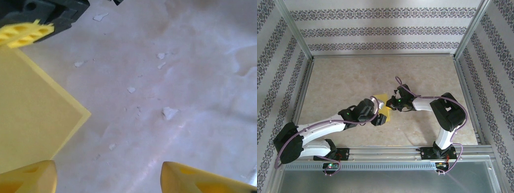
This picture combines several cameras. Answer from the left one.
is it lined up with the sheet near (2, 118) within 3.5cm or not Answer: no
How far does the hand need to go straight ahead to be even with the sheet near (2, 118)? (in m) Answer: 0.057m forward.
